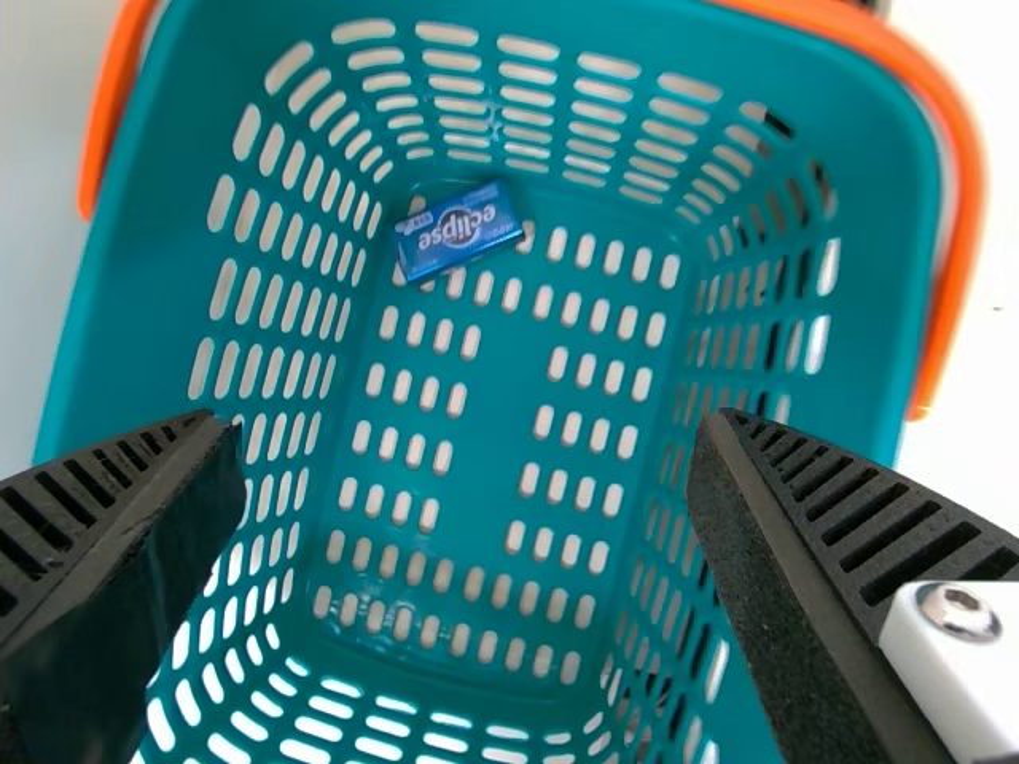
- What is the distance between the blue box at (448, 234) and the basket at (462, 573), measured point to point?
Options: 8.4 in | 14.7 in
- 8.4 in
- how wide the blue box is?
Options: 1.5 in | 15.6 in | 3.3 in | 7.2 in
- 1.5 in
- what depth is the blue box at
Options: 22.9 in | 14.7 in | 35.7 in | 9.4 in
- 14.7 in
